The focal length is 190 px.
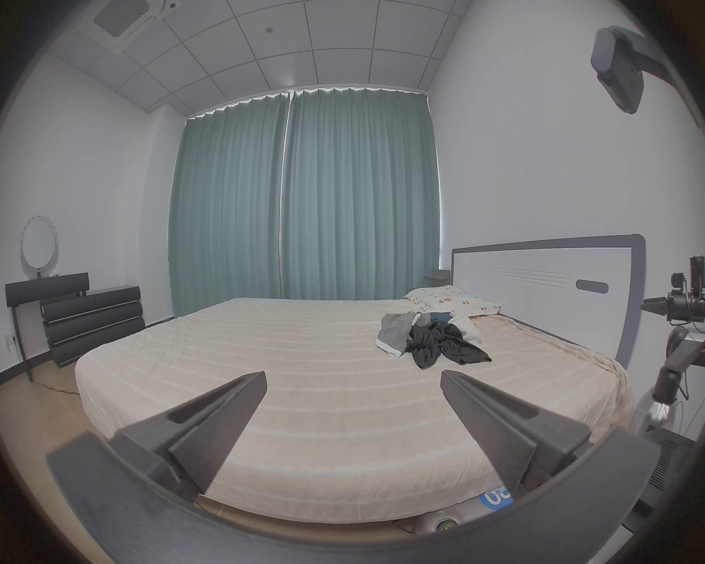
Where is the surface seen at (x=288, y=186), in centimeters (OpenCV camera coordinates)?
(-66.8, -100.7, 184.4)

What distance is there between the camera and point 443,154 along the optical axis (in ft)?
5.39

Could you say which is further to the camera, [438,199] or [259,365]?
[438,199]

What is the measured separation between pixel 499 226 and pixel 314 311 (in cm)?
134.1

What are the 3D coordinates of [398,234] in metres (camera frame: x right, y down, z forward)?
(0.492, -0.489, 1.932)

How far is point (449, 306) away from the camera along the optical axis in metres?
1.05

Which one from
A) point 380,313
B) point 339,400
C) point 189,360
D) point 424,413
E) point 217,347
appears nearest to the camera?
point 424,413

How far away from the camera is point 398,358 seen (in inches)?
25.12

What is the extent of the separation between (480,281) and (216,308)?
6.368ft

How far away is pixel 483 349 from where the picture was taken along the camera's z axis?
0.64m

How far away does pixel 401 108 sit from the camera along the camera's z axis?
1.74 metres

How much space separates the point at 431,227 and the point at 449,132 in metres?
1.01

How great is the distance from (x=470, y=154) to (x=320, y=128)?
1.58 metres

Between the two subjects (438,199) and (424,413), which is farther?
(438,199)

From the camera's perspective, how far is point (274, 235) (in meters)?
1.90

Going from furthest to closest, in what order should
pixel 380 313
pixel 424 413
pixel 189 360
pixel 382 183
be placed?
pixel 382 183 → pixel 380 313 → pixel 189 360 → pixel 424 413

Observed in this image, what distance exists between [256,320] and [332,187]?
1501mm

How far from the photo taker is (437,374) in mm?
516

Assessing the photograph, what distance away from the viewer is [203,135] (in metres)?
1.72

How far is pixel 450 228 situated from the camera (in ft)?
5.51

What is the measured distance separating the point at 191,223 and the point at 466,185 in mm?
2985

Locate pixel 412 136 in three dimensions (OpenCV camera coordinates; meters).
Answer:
(0.690, -1.645, 1.789)
